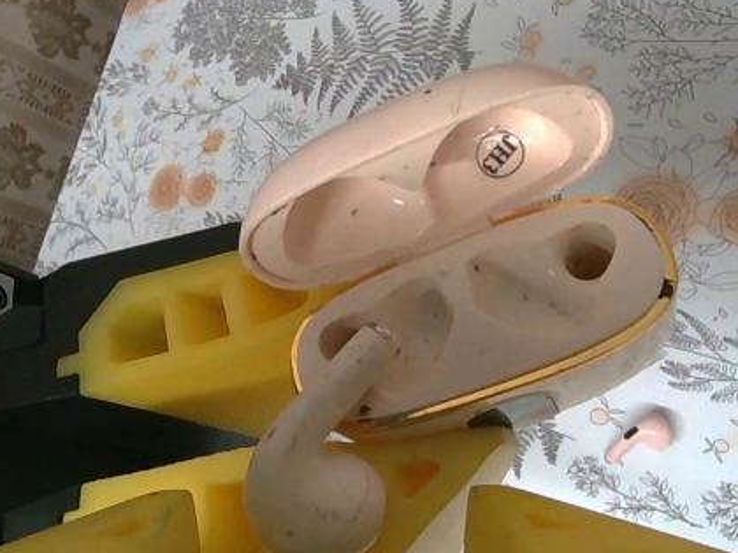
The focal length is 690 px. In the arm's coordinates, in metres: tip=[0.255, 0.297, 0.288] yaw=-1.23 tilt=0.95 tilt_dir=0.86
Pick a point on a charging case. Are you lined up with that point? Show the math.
Charging case: pixel (522, 302)
Spot straight below the gripper: (331, 518)
Error right in the image ≈ 0.027 m
Error up in the image ≈ 0.026 m
Image right, in the arm's axes = (cos(yaw), sin(yaw)) = (cos(-1.23), sin(-1.23)) = (0.334, -0.942)
Image up, in the arm's axes = (-sin(yaw), cos(yaw)) = (0.942, 0.334)
Move = error right × image right + error up × image up = 0.027 × (0.334, -0.942) + 0.026 × (0.942, 0.334) = (0.034, -0.017) m
Target = tip + move = (0.255, 0.297) + (0.034, -0.017) = (0.289, 0.280) m
Length of the move = √(0.034² + (-0.017)²) = 0.038 m
Lined up (within 0.02 m)? 0.038 ≥ 0.02, so no
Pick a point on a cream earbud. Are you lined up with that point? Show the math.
Cream earbud: pixel (311, 495)
Spot straight below the gripper: (331, 518)
Error right in the image ≈ 0.003 m
Error up in the image ≈ 0.002 m
Image right, in the arm's axes = (cos(yaw), sin(yaw)) = (cos(-1.23), sin(-1.23)) = (0.334, -0.942)
Image up, in the arm's axes = (-sin(yaw), cos(yaw)) = (0.942, 0.334)
Move = error right × image right + error up × image up = 0.003 × (0.334, -0.942) + 0.002 × (0.942, 0.334) = (0.003, -0.002) m
Target = tip + move = (0.255, 0.297) + (0.003, -0.002) = (0.258, 0.295) m
Length of the move = √(0.003² + (-0.002)²) = 0.004 m
Lined up (within 0.02 m)? 0.004 < 0.02, so yes
